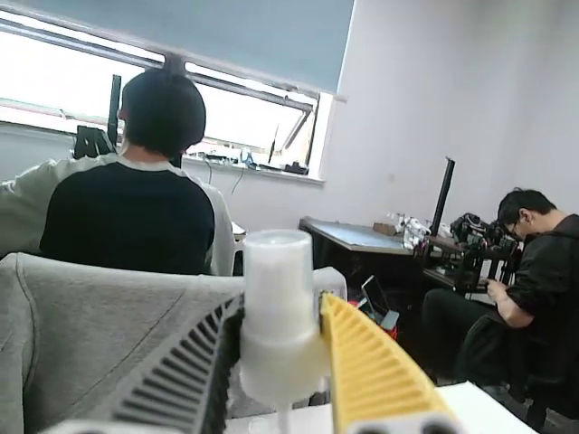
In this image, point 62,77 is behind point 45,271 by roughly 1.74 m.
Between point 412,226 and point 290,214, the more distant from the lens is point 290,214.
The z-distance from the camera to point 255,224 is 2.64 m.
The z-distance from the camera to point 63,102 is 2.21 m.
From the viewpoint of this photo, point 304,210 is 2.74 m away.
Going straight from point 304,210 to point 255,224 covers 0.35 m.
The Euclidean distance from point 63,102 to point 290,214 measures 1.45 m.
